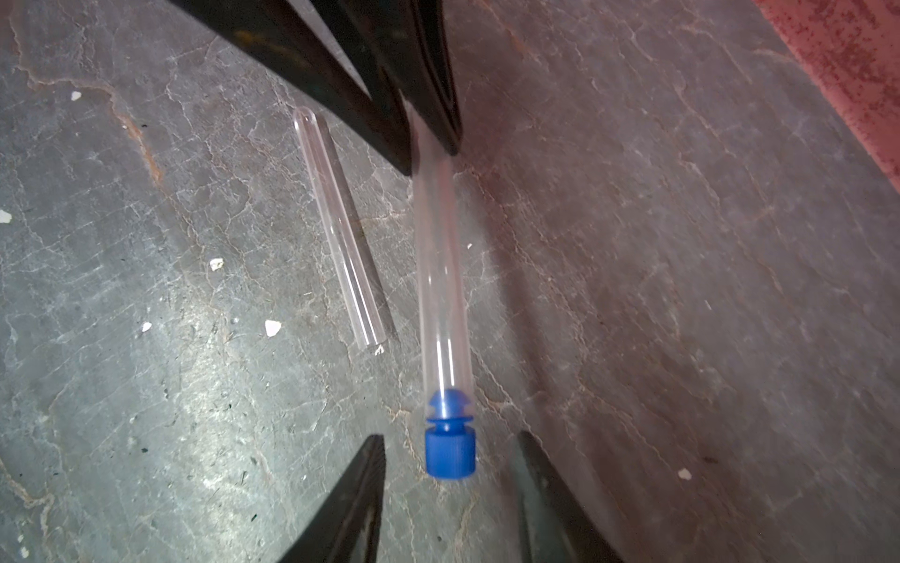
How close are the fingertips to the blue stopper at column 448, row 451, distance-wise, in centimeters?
0.8 cm.
